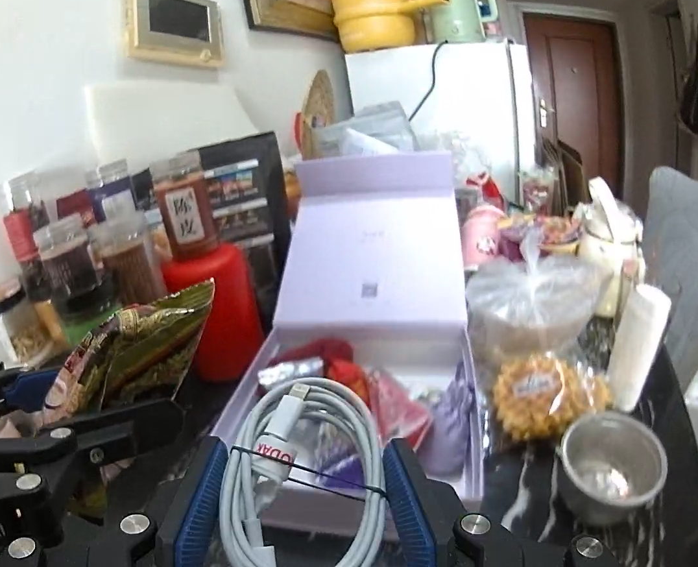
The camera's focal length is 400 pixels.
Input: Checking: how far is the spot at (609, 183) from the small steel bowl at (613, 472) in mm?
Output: 3871 millimeters
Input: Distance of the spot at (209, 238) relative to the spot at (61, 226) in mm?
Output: 166 millimeters
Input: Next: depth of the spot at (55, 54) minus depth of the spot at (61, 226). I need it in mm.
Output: 52 millimeters
